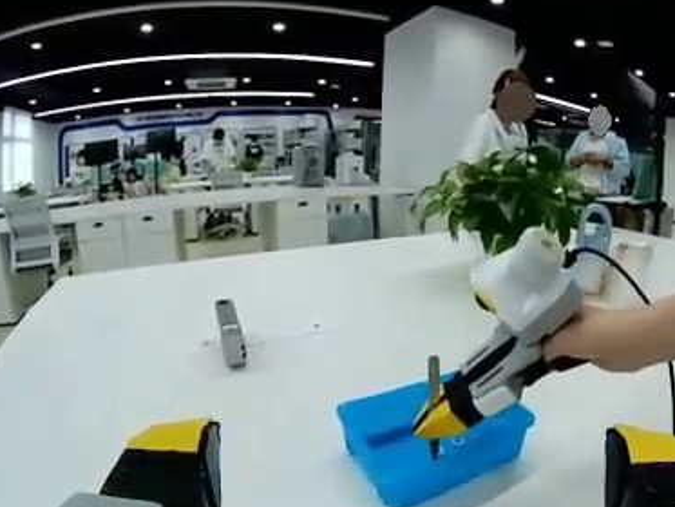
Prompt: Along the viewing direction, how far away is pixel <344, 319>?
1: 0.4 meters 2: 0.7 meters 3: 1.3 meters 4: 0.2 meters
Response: 2

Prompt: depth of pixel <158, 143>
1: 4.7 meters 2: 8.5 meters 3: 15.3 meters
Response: 1

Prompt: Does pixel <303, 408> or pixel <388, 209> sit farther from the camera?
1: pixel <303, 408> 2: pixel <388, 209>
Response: 2

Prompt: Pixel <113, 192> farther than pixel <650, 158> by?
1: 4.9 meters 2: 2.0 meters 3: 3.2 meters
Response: 3

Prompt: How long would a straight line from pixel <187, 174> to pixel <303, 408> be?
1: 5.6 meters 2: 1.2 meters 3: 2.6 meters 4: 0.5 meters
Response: 1

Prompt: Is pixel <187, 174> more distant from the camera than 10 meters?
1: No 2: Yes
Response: 1

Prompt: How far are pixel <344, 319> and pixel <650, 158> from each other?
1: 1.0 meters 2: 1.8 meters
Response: 2

